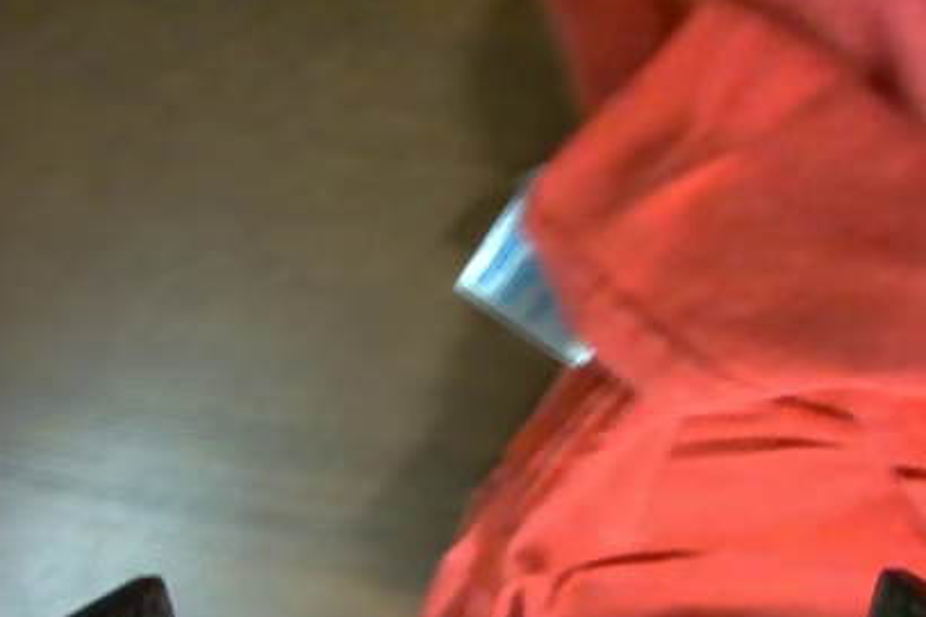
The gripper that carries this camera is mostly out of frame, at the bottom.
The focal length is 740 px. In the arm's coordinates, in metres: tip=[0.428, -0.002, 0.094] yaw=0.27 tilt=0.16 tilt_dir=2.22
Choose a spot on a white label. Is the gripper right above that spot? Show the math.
White label: pixel (524, 283)
Spot straight below the gripper: (547, 363)
Offset right in the picture ≈ -0.006 m
Offset up in the picture ≈ 0.023 m
Picture right, in the arm's axes = (cos(yaw), sin(yaw)) = (cos(0.27), sin(0.27)) = (0.964, 0.267)
Picture up, in the arm's axes = (-sin(yaw), cos(yaw)) = (-0.267, 0.964)
Move = offset right * picture right + offset up * picture up = -0.006 * (0.964, 0.267) + 0.023 * (-0.267, 0.964) = (-0.012, 0.021) m
Goal = tip + move = (0.428, -0.002) + (-0.012, 0.021) = (0.416, 0.019) m
Length of the move = sqrt((-0.012)^2 + 0.021^2) = 0.024 m
Lined up (within 0.02 m)? 0.024 >= 0.02, so no
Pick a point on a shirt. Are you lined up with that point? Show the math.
Shirt: pixel (754, 508)
Spot straight below the gripper: (547, 363)
Offset right in the picture ≈ 0.057 m
Offset up in the picture ≈ -0.040 m
Picture right, in the arm's axes = (cos(yaw), sin(yaw)) = (cos(0.27), sin(0.27)) = (0.964, 0.267)
Picture up, in the arm's axes = (-sin(yaw), cos(yaw)) = (-0.267, 0.964)
Move = offset right * picture right + offset up * picture up = 0.057 * (0.964, 0.267) + (-0.040) * (-0.267, 0.964) = (0.066, -0.023) m
Goal = tip + move = (0.428, -0.002) + (0.066, -0.023) = (0.494, -0.025) m
Length of the move = sqrt(0.066^2 + (-0.023)^2) = 0.070 m
Lined up (within 0.02 m)? 0.070 >= 0.02, so no
